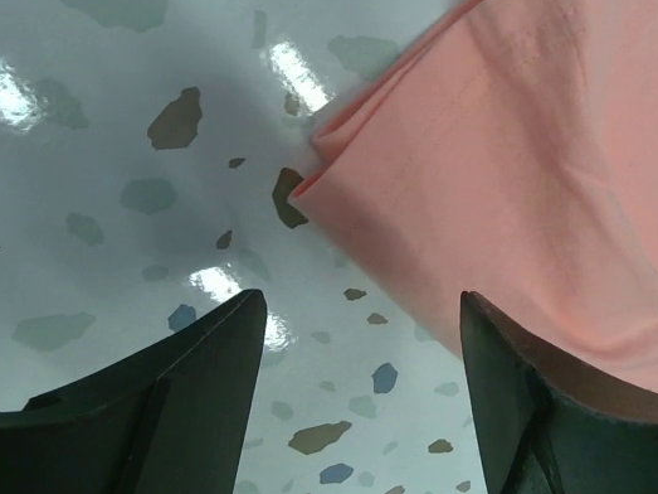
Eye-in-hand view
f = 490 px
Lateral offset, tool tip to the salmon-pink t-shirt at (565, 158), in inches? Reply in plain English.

The left-right offset of the salmon-pink t-shirt at (565, 158) with respect to the end effector is 2.7in to the right.

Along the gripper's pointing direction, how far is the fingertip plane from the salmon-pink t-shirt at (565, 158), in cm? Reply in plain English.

Depth-wise, along the approach, the salmon-pink t-shirt at (565, 158) lies in front of the fingers by 4.6cm.

